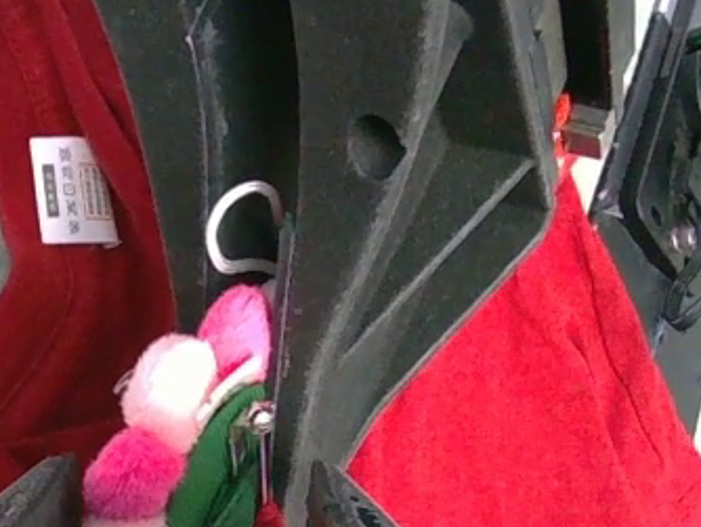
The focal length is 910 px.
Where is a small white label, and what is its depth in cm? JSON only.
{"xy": [74, 211], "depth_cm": 21.4}
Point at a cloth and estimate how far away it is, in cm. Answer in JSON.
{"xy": [557, 494], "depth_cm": 33.6}
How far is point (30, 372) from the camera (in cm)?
20.4
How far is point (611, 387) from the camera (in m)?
0.37
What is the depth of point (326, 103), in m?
0.12
